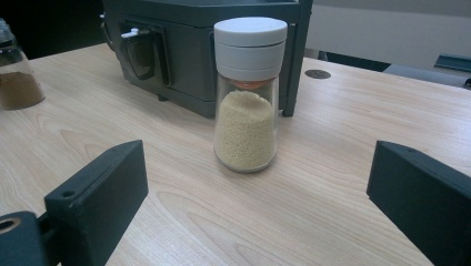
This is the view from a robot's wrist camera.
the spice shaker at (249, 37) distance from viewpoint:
18.1 cm
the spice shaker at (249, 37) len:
15.1 cm
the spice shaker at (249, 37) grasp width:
5.7 cm
